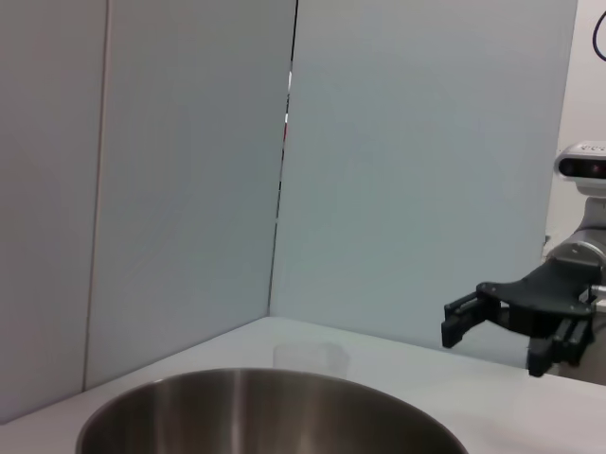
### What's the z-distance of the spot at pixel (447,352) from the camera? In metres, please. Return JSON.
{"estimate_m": 0.835}

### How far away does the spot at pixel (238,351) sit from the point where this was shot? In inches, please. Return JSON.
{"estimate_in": 29.5}

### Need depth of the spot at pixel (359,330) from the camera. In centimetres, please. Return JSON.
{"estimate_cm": 89.1}

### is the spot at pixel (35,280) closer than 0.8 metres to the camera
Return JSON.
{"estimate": true}

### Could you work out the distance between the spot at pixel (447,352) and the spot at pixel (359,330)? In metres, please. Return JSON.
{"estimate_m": 0.134}

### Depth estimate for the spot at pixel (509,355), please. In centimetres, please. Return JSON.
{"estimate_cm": 81.4}

